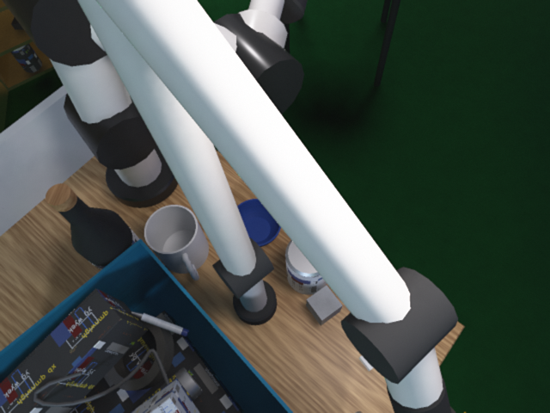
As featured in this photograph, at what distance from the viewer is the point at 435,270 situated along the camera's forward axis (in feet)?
4.660

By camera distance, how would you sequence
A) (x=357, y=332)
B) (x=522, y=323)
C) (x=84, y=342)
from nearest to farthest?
(x=357, y=332) → (x=84, y=342) → (x=522, y=323)

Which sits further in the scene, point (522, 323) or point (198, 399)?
point (522, 323)

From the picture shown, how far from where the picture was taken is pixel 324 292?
709 mm

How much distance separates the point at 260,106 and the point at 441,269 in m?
1.331

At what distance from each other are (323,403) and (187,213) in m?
0.378

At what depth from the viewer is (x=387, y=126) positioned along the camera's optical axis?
1.692 meters

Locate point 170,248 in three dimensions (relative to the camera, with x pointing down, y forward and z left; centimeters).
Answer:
(7.7, 79.8, 19.4)

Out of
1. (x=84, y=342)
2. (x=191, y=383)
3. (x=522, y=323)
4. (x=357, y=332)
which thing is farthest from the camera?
(x=522, y=323)

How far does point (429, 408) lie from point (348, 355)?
0.385m

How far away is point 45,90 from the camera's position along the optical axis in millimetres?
1861

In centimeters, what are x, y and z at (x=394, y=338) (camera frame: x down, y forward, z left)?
(8.7, 28.2, -7.8)

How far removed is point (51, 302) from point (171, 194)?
28.8 centimetres

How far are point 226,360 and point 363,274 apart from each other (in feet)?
1.632

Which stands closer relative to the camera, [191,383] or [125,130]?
[191,383]

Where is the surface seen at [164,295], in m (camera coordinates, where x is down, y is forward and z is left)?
(0.157, 0.759, 0.195)

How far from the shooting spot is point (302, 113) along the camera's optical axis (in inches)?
68.53

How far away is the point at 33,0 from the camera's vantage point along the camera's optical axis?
458 millimetres

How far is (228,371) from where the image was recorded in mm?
697

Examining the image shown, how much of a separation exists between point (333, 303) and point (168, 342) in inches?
10.39

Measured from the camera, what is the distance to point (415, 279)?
303 mm

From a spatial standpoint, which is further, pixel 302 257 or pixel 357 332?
pixel 302 257

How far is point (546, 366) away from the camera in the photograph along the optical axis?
127.4 cm
